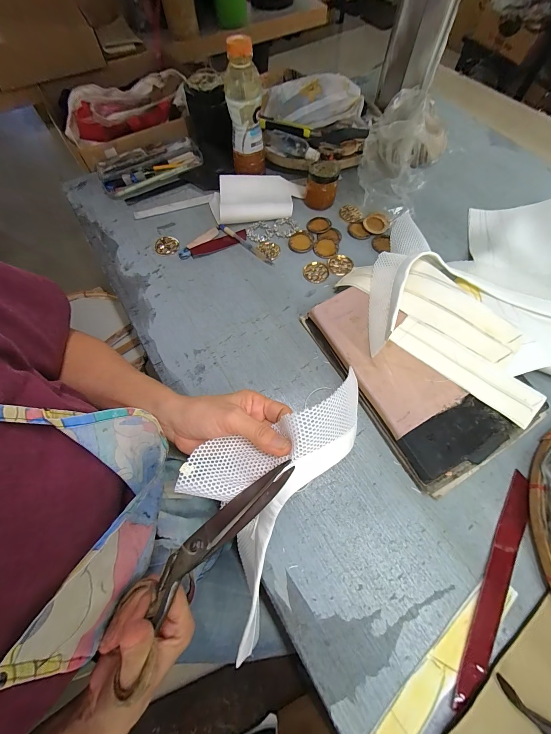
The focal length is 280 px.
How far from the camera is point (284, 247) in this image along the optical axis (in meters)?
0.533

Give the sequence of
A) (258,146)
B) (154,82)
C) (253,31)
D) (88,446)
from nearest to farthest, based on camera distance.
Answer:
1. (88,446)
2. (258,146)
3. (154,82)
4. (253,31)

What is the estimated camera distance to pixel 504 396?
14.53 inches

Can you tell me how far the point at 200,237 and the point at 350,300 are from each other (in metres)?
0.314

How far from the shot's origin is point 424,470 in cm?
34.5

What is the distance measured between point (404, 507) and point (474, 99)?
1614mm

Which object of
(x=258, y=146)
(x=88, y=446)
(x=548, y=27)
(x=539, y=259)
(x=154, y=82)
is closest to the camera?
(x=88, y=446)

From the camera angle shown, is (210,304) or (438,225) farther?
(438,225)

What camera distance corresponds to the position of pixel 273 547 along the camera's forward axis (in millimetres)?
345

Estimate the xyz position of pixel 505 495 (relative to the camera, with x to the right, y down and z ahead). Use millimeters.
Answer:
(299, 167, 367)

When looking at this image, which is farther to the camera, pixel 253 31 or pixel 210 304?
pixel 253 31

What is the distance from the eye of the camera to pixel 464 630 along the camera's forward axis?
1.013 feet

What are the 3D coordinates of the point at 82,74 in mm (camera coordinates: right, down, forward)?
(-532, -807, 778)

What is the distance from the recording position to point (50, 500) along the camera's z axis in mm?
212

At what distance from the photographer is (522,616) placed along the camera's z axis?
0.318m

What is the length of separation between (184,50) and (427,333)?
1045 millimetres

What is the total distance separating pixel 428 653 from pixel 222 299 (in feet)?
1.748

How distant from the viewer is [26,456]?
8.10 inches

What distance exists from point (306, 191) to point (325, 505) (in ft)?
1.907

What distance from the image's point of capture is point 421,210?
562mm

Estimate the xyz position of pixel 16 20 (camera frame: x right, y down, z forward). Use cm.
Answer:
(-65.5, -87.6, 71.2)

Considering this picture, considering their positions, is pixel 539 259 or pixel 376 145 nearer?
pixel 539 259

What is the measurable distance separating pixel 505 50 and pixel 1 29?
69.30 inches
